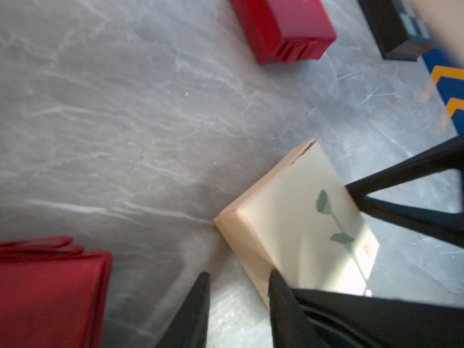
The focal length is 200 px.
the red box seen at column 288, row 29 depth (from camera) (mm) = 159
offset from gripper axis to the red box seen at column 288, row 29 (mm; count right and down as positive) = [39, -112]
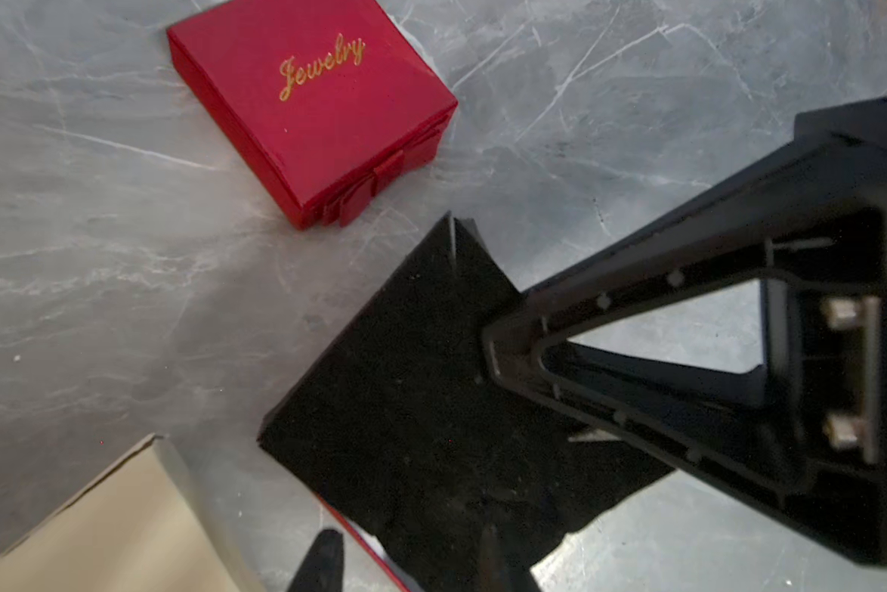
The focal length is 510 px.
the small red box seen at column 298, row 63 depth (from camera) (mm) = 204
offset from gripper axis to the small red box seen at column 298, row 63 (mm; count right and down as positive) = [-47, -63]
